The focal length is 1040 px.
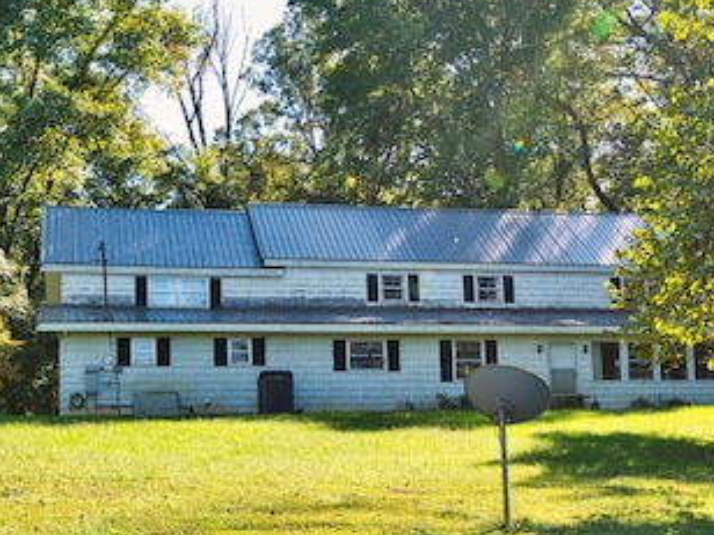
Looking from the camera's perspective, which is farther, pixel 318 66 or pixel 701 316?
pixel 318 66

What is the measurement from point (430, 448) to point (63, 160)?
2552 centimetres

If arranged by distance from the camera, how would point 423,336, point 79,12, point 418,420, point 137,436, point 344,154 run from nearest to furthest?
point 137,436, point 418,420, point 423,336, point 79,12, point 344,154

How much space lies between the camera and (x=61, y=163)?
39853 mm

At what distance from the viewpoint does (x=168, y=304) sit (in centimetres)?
3025

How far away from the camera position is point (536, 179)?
151 ft

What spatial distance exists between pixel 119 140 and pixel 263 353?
16744mm

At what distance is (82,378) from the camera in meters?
28.0

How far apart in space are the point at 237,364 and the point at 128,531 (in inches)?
754

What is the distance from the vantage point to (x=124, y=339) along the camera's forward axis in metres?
28.5

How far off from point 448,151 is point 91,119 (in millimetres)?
14194

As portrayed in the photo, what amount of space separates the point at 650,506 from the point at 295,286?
64.2ft

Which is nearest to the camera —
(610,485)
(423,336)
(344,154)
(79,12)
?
(610,485)

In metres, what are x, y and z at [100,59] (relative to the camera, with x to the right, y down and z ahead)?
(-10.99, -8.94, 44.77)

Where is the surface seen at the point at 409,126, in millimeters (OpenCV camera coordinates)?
(2357, -6386, 47004)

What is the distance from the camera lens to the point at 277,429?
21.6m

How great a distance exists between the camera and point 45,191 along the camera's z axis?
1681 inches

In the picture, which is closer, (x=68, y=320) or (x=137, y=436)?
(x=137, y=436)

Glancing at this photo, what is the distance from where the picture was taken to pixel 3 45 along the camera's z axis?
39529 mm

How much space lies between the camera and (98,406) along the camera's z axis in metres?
27.9

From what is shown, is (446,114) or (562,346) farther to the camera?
(446,114)

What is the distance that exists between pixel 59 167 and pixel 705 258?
1210 inches

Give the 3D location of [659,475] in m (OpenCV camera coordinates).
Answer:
(4.78, 3.30, 16.27)
